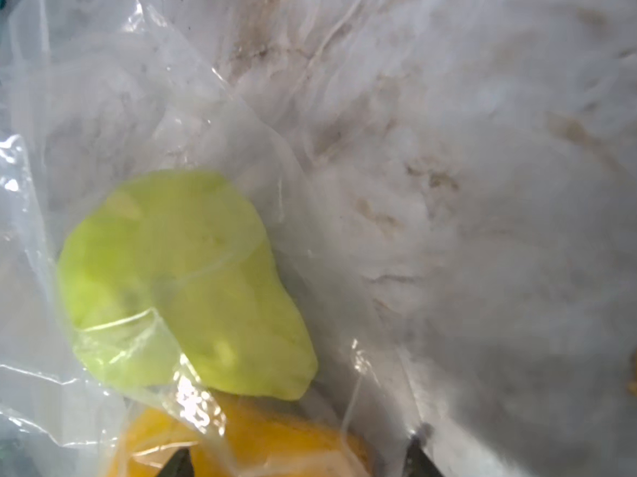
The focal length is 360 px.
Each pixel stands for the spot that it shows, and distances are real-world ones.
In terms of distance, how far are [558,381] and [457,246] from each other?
39 millimetres

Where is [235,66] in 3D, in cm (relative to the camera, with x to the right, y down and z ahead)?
(-3.4, -6.4, 14.8)

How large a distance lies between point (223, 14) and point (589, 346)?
16.1cm

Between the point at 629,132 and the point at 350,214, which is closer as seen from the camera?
the point at 629,132

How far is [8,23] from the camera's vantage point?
11.74 inches

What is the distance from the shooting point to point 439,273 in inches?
4.20

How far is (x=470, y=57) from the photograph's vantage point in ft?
0.325

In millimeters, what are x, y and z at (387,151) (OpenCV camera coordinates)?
(20, -24, 114)

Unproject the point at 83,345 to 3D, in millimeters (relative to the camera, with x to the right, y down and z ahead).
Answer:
(-73, 31, 108)

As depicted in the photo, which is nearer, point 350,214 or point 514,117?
point 514,117

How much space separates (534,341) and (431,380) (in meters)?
0.030

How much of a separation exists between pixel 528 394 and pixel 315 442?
0.199 ft

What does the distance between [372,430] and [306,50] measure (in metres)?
0.123

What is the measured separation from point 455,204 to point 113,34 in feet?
0.672

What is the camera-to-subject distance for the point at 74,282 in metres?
0.109

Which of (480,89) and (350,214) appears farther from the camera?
(350,214)

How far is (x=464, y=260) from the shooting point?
0.103 m

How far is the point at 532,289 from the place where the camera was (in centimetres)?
9.4

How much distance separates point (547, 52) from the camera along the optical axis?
0.294 ft

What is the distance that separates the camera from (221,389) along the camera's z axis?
104mm

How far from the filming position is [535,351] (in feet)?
0.308
